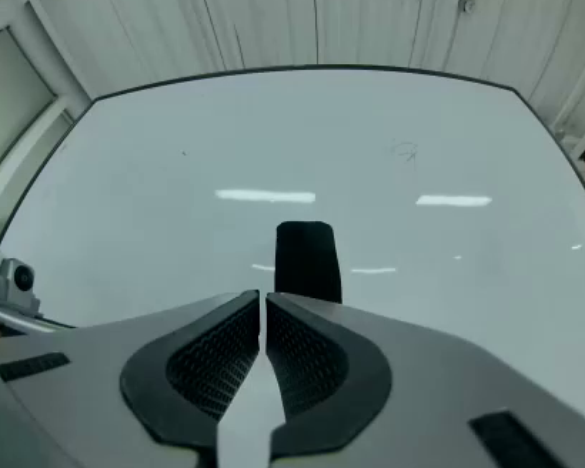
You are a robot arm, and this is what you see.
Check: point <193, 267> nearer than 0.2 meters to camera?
nope
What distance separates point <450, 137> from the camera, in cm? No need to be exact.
around 30 centimeters
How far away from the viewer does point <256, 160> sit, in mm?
around 291 millimeters
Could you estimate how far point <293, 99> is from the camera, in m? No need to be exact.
around 0.35 meters
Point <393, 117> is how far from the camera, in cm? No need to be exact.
around 32 centimeters
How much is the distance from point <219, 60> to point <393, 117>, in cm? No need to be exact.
around 153 centimeters
